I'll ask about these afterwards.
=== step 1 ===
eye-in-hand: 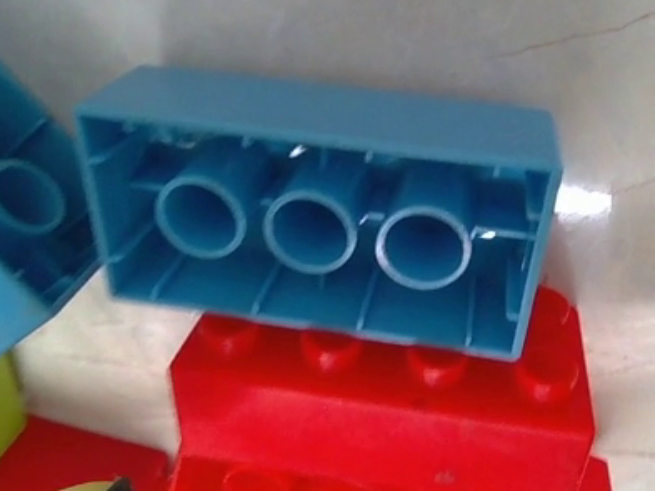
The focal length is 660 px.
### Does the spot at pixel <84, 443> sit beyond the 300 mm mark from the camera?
No.

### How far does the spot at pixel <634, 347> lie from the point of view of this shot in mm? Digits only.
115

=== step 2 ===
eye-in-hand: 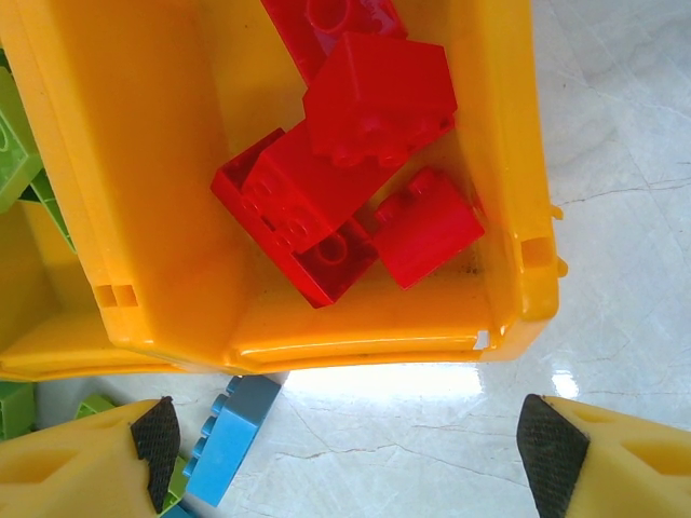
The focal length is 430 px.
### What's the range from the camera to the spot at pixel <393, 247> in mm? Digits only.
139

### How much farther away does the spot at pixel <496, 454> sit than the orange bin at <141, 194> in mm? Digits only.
81

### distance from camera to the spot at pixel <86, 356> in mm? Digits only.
182

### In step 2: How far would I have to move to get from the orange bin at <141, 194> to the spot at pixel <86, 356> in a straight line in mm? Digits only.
95

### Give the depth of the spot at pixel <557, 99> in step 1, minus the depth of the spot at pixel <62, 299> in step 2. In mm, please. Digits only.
-128

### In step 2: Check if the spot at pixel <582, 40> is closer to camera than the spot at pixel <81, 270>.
Yes.

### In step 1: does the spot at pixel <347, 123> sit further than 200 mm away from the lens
No.

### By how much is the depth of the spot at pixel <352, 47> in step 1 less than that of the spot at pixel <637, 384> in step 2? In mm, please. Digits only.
83

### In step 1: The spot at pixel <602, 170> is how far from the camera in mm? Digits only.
100

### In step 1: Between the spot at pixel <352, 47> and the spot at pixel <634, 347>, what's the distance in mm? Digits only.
73

